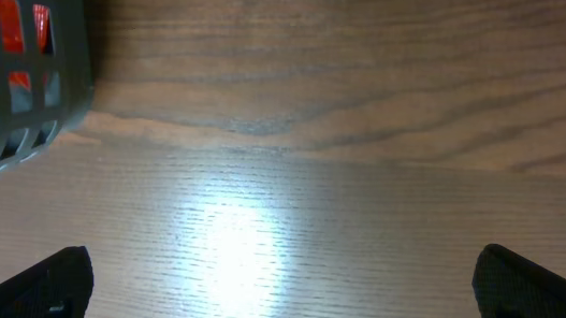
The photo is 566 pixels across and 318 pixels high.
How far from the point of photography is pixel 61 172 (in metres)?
0.271

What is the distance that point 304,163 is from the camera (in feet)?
0.785

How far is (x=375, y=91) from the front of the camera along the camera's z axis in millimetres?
220

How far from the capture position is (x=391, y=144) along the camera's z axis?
0.744 ft

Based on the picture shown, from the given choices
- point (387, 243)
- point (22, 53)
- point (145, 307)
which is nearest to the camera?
point (22, 53)

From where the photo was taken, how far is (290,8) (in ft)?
0.707

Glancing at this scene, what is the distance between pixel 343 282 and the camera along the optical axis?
25.7 centimetres

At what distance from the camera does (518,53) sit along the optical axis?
202 millimetres

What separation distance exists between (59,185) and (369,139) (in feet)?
0.785

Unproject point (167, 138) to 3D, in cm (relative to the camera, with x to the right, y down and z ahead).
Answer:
(-8.3, -1.5, 25.0)

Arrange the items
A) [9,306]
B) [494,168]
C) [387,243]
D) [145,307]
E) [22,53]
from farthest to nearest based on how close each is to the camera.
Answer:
1. [145,307]
2. [387,243]
3. [494,168]
4. [22,53]
5. [9,306]

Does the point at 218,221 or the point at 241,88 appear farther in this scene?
the point at 218,221

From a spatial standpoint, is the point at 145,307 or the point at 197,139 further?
the point at 145,307

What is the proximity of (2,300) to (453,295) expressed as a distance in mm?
259

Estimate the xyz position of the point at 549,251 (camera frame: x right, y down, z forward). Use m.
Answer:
(0.176, 0.061, 0.228)

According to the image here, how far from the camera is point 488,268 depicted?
0.268 ft

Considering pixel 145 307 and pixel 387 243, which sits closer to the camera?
pixel 387 243

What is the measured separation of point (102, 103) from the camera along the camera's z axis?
0.825ft

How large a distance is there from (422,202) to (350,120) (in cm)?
7.3

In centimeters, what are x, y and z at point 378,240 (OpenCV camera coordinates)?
(6.7, 5.7, 24.4)

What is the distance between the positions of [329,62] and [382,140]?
61 millimetres

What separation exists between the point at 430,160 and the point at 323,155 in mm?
69

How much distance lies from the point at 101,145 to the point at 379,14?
8.48 inches
